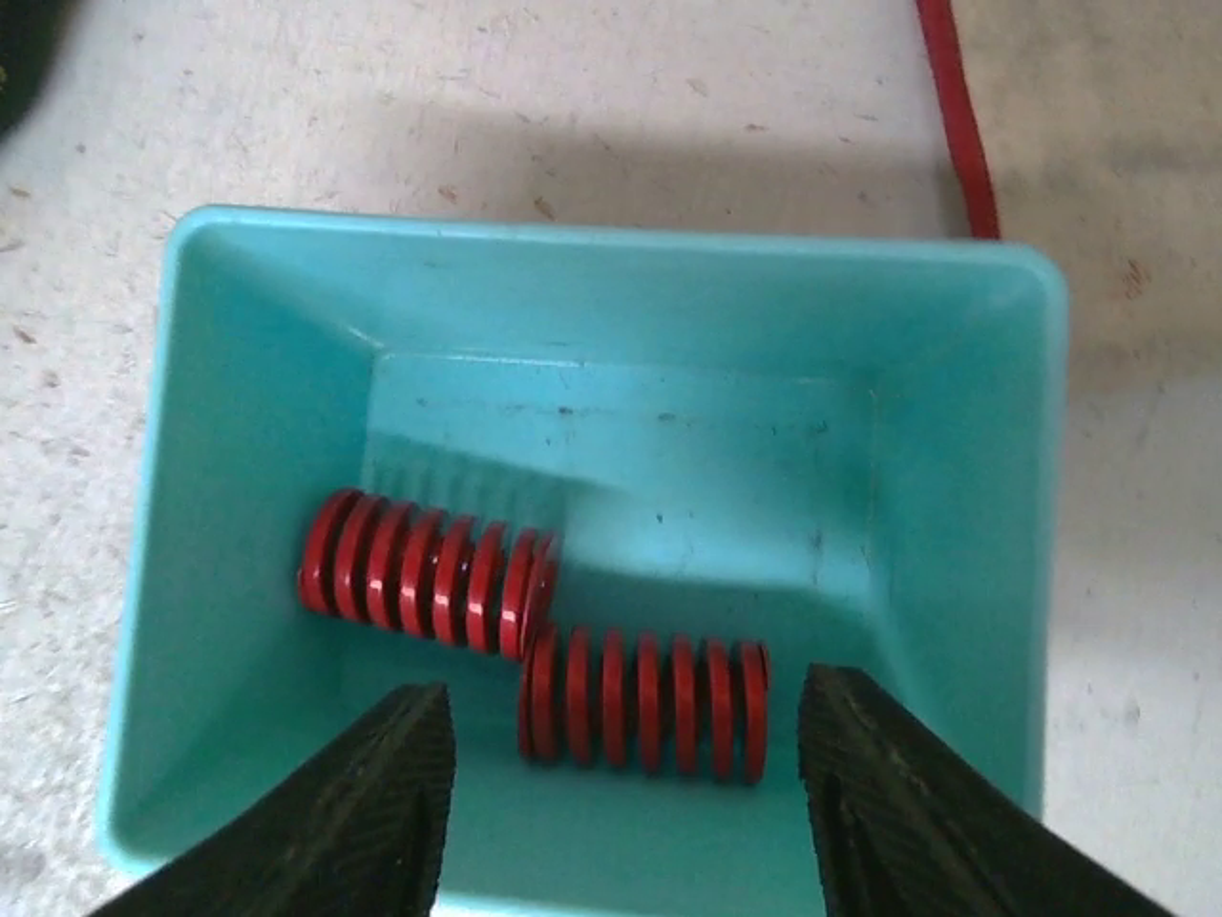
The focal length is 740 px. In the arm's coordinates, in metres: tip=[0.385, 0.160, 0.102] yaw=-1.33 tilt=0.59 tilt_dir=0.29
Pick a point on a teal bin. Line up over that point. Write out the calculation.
Teal bin: at (783, 444)
Where the gripper would land: (626, 644)
Offset right in the image ≈ 0.038 m
Offset up in the image ≈ 0.045 m
Image right, in the arm's axes = (cos(yaw), sin(yaw)) = (cos(-1.33), sin(-1.33)) = (0.238, -0.971)
Image up, in the arm's axes = (-sin(yaw), cos(yaw)) = (0.971, 0.238)
Move = offset right · image right + offset up · image up = 0.038 · (0.238, -0.971) + 0.045 · (0.971, 0.238) = (0.053, -0.026) m
Target = tip + move = (0.385, 0.160) + (0.053, -0.026) = (0.438, 0.134) m
Distance to move = √(0.053² + (-0.026)²) = 0.059 m
Already lined up (within 0.02 m)? 0.059 ≥ 0.02, so no
